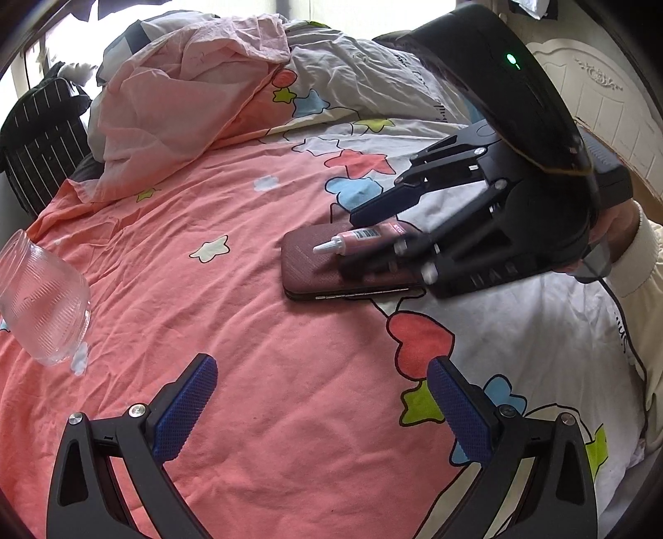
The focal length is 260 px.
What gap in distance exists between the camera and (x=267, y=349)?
14.6 cm

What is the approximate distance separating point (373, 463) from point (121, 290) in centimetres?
22.8

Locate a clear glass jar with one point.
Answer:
[43, 302]

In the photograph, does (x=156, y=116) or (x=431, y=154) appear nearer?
(x=431, y=154)

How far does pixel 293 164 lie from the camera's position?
27.1 cm

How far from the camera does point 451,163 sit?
13.0 cm

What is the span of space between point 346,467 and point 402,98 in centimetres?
50.4

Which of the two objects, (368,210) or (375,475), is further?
(368,210)

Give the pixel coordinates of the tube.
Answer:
(360,238)

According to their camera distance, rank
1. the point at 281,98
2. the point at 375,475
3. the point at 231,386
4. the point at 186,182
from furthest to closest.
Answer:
the point at 281,98, the point at 186,182, the point at 231,386, the point at 375,475

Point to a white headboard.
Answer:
(600, 103)

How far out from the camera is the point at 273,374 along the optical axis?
0.450 ft

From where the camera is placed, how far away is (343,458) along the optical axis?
0.366ft

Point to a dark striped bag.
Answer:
(42, 137)

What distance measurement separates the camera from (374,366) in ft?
0.46

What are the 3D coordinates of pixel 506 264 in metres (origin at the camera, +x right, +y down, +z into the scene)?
(0.070, -0.008, 0.078)

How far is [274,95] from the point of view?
0.31m

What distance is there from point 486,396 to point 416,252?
7.2 cm

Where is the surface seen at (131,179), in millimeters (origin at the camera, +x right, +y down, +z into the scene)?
(-251, -138, 246)

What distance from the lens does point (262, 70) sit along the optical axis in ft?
0.95

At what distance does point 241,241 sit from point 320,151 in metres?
0.18

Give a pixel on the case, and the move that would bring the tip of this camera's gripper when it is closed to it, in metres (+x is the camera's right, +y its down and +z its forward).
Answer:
[327, 270], offset (0.004, -0.044, 0.036)
